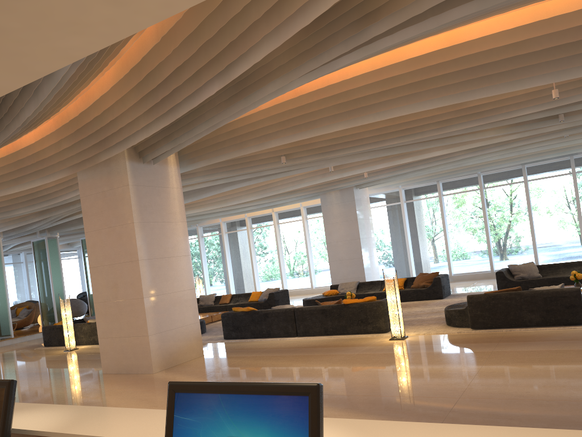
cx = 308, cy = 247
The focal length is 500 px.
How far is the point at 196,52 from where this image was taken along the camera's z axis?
5246 millimetres

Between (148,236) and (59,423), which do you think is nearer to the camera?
(59,423)

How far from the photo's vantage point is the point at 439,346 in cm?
743

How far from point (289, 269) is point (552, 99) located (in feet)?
45.3

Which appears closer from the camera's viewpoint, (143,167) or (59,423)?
(59,423)

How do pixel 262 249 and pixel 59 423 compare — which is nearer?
pixel 59 423

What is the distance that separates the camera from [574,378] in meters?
5.14

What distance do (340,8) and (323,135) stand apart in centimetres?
512

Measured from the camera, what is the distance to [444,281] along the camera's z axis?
42.7ft

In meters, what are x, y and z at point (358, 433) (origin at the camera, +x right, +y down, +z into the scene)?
(0.15, 0.57, 1.54)

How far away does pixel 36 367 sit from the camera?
1063cm

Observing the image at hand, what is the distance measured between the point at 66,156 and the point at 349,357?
18.1 ft

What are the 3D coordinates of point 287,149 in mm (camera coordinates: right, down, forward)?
(-427, -1980, 10167)

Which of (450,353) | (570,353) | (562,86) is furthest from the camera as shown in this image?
(562,86)

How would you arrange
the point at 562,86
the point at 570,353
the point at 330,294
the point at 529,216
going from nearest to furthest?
the point at 570,353 < the point at 562,86 < the point at 330,294 < the point at 529,216

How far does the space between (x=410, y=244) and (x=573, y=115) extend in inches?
352

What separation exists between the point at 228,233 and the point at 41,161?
13656 mm

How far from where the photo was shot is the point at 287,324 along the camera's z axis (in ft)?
32.8

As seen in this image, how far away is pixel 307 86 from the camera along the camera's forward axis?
7.27 metres

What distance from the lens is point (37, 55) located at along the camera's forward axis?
2141 millimetres

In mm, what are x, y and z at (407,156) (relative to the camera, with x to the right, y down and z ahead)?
(2381, -2202, 12153)

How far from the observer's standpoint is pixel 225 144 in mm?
8865

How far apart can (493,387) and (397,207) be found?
44.7ft
